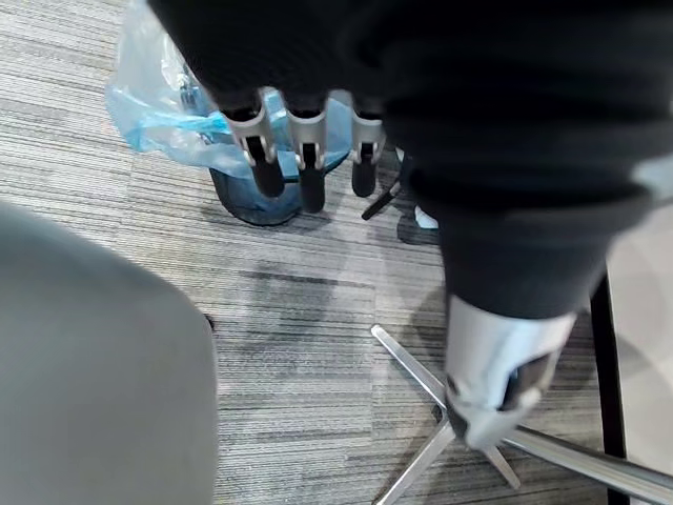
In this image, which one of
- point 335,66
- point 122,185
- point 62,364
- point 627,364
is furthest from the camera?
point 627,364

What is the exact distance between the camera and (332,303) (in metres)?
0.63

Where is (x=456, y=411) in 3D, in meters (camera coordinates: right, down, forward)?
(0.028, 0.038, 0.081)

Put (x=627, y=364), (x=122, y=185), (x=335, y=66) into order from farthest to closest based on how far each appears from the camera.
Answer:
1. (x=627, y=364)
2. (x=122, y=185)
3. (x=335, y=66)

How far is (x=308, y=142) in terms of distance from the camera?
0.14 m

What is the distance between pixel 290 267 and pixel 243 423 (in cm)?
27.8

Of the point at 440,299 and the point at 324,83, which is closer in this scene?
the point at 324,83

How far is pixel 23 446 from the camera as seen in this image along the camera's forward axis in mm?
101

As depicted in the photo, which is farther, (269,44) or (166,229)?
(166,229)

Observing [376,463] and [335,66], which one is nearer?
[335,66]

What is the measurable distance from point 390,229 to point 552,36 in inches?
26.35

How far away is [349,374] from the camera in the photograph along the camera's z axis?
0.61 meters

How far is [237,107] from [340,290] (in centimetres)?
53.8

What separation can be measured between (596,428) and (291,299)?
781 millimetres

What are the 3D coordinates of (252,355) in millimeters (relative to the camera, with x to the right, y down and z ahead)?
(-163, 163, 556)

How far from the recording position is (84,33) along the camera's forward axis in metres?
0.57

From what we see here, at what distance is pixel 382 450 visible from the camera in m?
0.60

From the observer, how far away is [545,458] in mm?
433

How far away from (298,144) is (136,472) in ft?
0.52

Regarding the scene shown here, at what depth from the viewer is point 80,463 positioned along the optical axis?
0.12m

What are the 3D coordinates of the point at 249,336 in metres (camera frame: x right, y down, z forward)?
(-0.170, 0.131, 0.561)

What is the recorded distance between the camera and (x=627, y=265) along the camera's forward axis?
758 mm

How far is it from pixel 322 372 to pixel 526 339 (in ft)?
1.87
